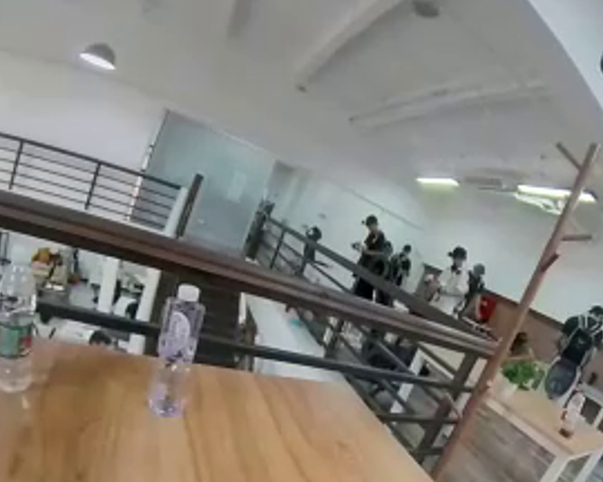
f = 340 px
- depth from camera for point (503,213)
(in metres)
- 4.79 meters
- Give me the depth of point (206,389). (in metres)
- 0.68 meters
- depth check: point (293,398) vs point (525,478), which is farther
- Point (525,478)
